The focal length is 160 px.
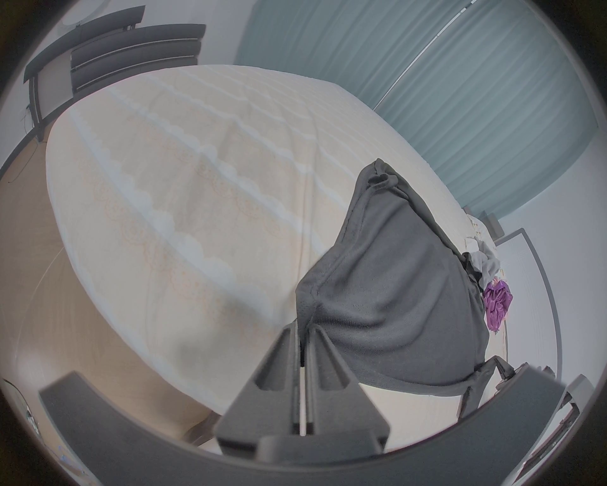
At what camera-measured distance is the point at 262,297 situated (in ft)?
0.36

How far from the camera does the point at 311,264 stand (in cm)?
14.2

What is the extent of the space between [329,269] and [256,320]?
0.232 ft

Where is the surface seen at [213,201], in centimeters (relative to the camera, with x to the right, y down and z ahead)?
(-7.3, -3.4, 12.3)

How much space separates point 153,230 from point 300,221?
12.3 cm

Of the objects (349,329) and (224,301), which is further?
(349,329)

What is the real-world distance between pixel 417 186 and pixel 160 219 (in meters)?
0.58

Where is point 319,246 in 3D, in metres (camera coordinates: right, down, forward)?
(0.016, 0.003, 0.155)

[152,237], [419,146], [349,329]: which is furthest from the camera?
[419,146]

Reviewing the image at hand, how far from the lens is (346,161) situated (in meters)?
0.27

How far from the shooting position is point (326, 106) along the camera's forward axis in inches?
15.69

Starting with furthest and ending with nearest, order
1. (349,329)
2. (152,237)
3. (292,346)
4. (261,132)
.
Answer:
(261,132), (349,329), (152,237), (292,346)

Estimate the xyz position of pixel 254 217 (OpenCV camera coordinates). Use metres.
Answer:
(-0.040, -0.021, 0.135)

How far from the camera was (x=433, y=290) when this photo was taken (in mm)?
196

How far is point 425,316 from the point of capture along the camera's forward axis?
16.4cm

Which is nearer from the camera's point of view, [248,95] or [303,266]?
[303,266]

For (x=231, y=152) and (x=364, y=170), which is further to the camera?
(x=364, y=170)

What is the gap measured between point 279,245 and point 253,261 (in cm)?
2.6

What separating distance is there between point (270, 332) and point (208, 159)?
0.16m

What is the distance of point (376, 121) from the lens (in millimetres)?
679

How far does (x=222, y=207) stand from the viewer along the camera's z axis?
0.409 feet

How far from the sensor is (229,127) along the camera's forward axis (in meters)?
0.17
